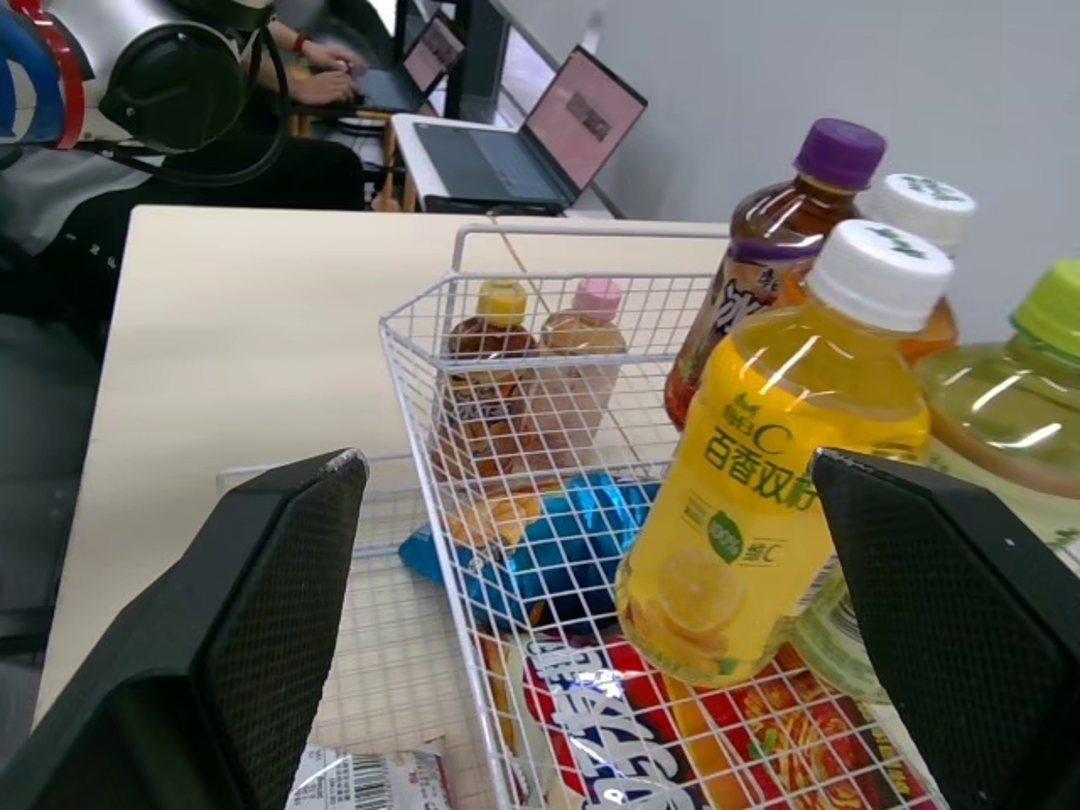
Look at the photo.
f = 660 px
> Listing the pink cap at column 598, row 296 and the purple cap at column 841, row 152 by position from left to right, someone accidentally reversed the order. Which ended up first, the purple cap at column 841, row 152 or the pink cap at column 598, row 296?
The purple cap
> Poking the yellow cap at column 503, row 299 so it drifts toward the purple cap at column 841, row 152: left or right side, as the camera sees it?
Left
